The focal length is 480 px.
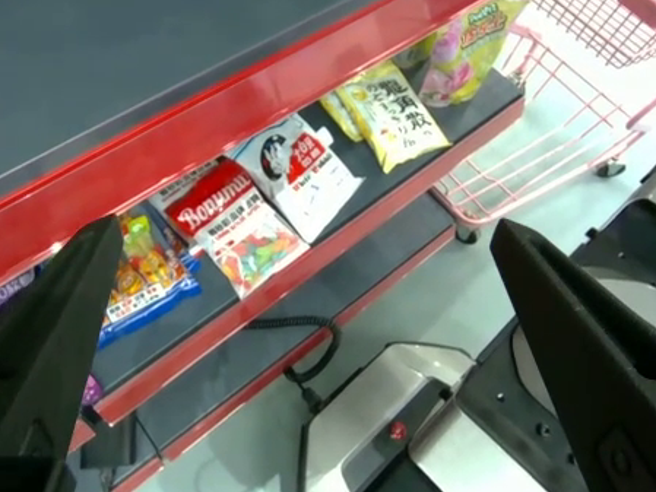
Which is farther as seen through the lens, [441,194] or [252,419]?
[441,194]

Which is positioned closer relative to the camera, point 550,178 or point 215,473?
point 215,473

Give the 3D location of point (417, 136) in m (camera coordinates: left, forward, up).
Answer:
(-0.140, 0.796, 0.175)

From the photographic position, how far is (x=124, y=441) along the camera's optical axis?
2.787 feet

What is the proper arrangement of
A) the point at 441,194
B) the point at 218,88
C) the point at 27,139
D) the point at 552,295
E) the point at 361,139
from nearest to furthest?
the point at 552,295, the point at 27,139, the point at 218,88, the point at 361,139, the point at 441,194

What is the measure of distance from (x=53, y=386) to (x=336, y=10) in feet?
0.949

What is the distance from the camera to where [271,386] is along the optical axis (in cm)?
108.9

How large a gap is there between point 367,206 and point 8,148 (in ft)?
1.853

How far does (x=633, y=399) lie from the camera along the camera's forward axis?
0.084 metres

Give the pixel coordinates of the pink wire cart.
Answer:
[567, 130]

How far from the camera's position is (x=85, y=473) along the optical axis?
2.674ft

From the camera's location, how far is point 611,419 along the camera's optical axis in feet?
0.293

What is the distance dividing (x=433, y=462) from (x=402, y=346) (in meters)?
0.666

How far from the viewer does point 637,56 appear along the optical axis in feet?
2.623

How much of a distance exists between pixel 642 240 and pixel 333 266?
0.746 meters

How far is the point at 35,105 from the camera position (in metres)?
0.241

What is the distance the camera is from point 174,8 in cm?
28.9

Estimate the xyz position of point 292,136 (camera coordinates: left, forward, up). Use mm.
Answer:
(54, 713, 162)
